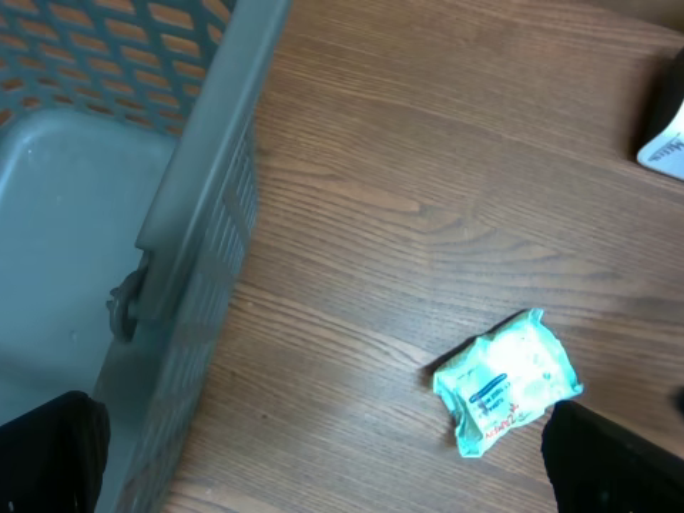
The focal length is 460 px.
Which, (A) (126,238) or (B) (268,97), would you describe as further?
(B) (268,97)

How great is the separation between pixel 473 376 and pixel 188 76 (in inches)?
11.95

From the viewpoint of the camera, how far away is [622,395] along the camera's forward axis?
397mm

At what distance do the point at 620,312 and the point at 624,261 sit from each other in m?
0.046

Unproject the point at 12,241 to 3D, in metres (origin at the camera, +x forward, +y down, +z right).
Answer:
(0.374, -0.013, -0.278)

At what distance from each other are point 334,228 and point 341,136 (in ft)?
0.289

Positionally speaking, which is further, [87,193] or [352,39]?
[352,39]

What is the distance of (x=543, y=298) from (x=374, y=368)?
160 mm

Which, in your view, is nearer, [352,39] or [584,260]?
[584,260]

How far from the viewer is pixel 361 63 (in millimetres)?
443

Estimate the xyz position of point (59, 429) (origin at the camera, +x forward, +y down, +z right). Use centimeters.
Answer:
(8.0, 3.1, -5.1)

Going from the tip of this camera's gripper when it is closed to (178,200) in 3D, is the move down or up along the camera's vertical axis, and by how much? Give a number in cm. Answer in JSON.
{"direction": "up", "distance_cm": 5.3}

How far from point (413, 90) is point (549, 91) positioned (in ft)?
0.421

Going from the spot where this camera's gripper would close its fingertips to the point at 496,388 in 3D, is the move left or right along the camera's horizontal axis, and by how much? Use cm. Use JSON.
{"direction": "right", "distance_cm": 12.7}

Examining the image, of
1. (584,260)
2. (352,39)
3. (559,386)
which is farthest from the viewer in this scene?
(352,39)

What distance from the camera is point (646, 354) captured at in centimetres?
40.4

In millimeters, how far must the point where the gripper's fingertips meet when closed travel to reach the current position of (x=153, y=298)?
79

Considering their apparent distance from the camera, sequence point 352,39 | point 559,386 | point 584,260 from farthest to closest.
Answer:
point 352,39 > point 584,260 > point 559,386

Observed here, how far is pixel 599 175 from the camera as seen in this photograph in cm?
43.2

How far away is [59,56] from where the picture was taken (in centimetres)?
31.1

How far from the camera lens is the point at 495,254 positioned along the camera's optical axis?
1.360 feet

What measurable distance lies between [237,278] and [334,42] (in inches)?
9.67

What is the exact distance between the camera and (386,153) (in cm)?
42.8

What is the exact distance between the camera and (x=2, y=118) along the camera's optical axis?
366mm

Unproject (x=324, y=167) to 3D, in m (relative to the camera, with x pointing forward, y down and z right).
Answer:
(0.423, -0.081, -0.017)

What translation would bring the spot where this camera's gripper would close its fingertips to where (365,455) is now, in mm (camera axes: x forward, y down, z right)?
(286, 130, 24)

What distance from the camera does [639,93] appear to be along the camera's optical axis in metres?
0.448
